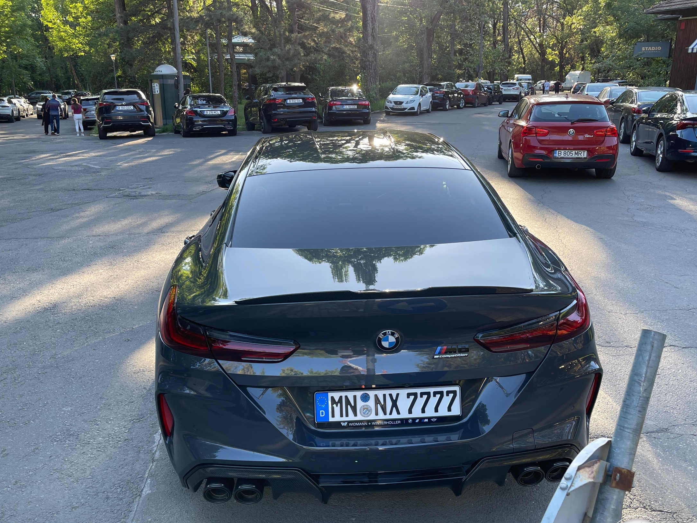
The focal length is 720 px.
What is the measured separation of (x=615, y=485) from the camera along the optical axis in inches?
80.6

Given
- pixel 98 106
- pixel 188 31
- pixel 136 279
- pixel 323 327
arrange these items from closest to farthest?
pixel 323 327 → pixel 136 279 → pixel 98 106 → pixel 188 31

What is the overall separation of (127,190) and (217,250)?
10.1 m

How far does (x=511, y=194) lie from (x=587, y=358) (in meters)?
9.28

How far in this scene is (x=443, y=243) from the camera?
330 cm

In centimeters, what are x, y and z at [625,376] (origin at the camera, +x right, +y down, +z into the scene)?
(180, 75, 468)

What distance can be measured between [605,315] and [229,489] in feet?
12.9

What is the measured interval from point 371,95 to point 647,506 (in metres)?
36.2

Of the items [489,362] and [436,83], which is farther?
[436,83]

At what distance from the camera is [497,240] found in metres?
3.33

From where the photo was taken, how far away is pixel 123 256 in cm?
797

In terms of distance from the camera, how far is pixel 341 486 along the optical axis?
2.70m

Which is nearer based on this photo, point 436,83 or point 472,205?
point 472,205

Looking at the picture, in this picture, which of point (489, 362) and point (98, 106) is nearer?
point (489, 362)

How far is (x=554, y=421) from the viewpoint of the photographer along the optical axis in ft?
9.15

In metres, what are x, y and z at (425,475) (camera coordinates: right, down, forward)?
(0.29, 0.81, 2.70)

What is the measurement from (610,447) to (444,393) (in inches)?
28.2

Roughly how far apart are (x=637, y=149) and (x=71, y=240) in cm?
1324

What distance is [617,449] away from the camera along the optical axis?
2.08 m

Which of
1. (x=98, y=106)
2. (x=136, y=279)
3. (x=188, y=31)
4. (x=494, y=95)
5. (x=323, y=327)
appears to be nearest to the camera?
(x=323, y=327)

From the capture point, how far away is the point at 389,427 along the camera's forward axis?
2682 millimetres

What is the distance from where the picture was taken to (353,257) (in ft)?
10.2

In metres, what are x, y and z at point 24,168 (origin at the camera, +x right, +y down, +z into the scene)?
(-7.59, -2.18, 16.82)
